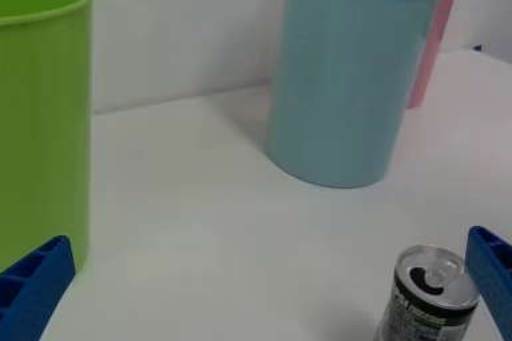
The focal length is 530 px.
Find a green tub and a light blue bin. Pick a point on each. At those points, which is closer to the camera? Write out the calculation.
Green tub: at (23, 50), depth ≈ 29.2 cm
Light blue bin: at (350, 50), depth ≈ 50.4 cm
Depths: 29.2 < 50.4
Answer: green tub
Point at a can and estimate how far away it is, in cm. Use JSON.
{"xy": [431, 302], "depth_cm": 30.3}
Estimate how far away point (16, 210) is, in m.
0.33
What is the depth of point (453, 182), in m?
0.62
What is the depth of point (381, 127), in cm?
55.5
